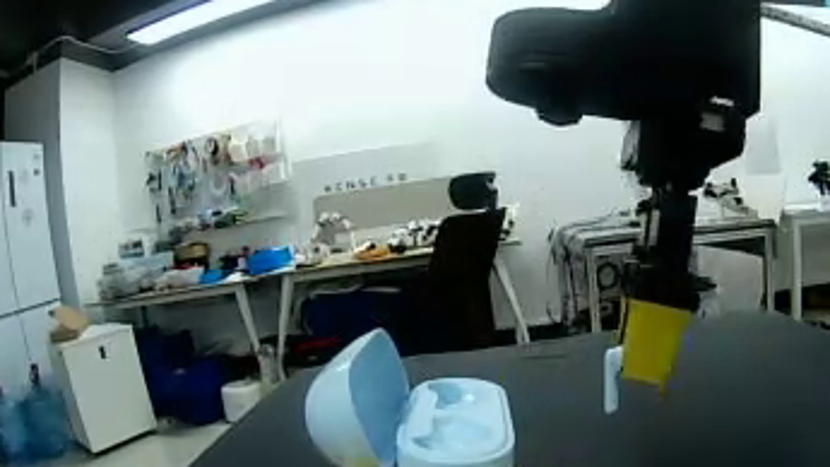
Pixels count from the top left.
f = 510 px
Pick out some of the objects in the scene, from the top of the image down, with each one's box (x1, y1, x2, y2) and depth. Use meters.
- black office chair: [392, 209, 505, 354], 2.107 m
- white desk: [585, 217, 777, 332], 2.116 m
- white desk: [272, 238, 529, 363], 2.594 m
- white desk: [101, 272, 260, 354], 2.613 m
- cardboard box: [51, 306, 91, 342], 2.084 m
- white cabinet: [51, 325, 156, 453], 2.101 m

